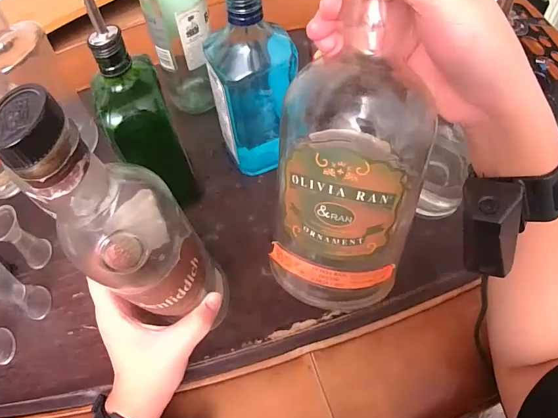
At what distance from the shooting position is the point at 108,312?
29.0cm

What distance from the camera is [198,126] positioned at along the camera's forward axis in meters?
0.522

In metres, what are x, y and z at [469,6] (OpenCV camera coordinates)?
(0.087, -0.094, 0.155)

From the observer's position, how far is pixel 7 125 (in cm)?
12.5

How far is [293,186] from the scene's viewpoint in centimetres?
22.5

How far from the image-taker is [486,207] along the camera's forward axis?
0.184 meters

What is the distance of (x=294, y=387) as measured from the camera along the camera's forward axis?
0.360 meters

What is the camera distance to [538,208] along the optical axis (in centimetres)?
20.7

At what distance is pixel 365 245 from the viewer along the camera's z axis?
22.2 cm

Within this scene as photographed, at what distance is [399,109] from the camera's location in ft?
0.683

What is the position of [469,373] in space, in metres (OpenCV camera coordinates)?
(0.190, 0.167, 0.350)
